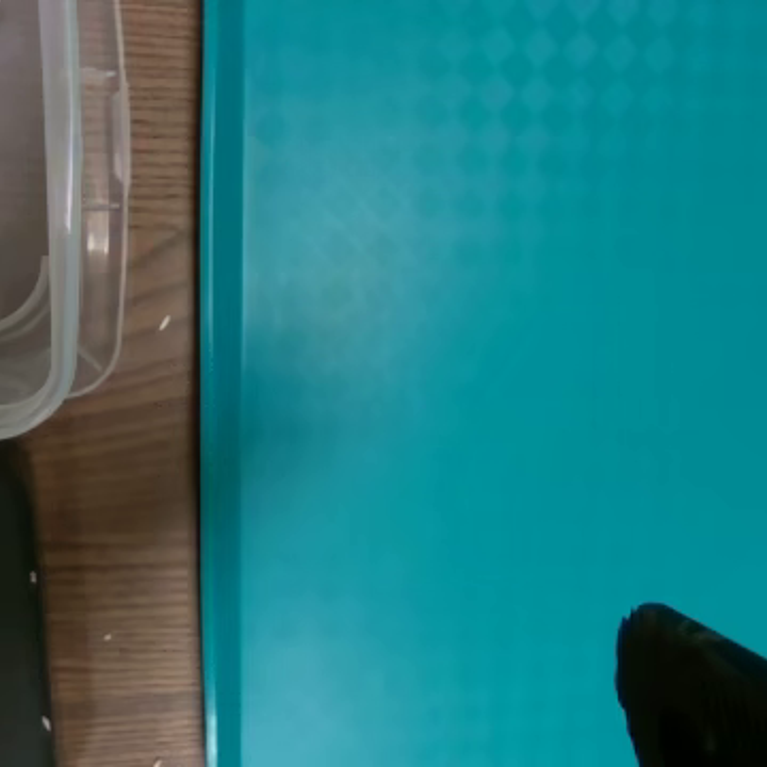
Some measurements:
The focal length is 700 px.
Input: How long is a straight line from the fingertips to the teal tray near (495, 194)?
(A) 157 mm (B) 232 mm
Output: (B)
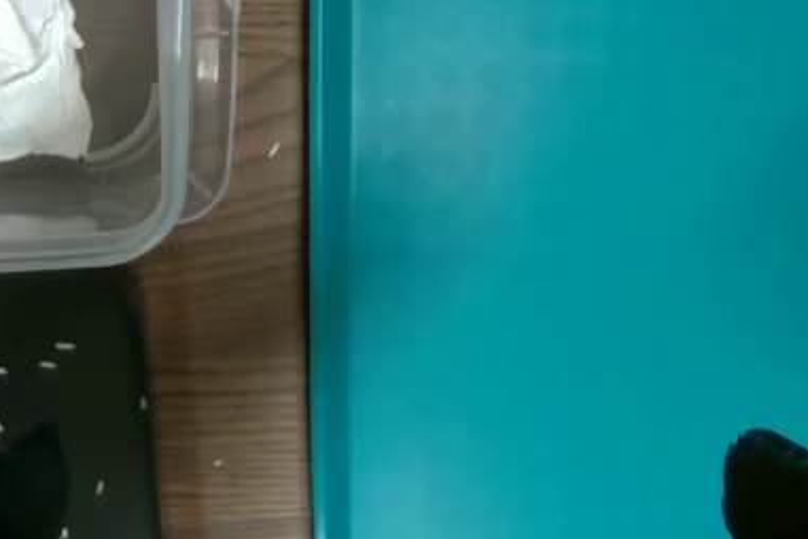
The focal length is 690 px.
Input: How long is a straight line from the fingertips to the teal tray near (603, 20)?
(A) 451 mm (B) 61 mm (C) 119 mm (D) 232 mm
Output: (D)
